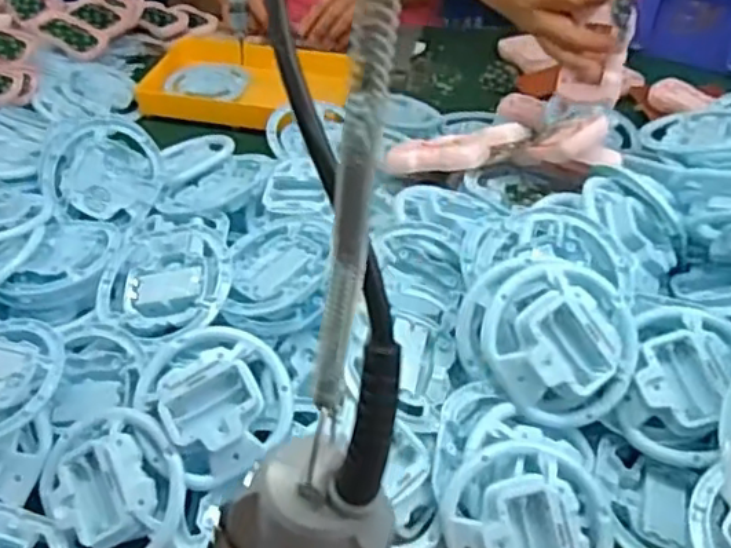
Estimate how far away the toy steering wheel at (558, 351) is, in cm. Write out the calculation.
Edges: (457, 338), (637, 338)
Physical size ≈ 12.1 cm
Apparent size = 637 − 457 = 180 px
Focal length ≈ 780 px
Depth = focal length × physical size / apparent size = 780 × 12.1 / 180 = 52.4 cm
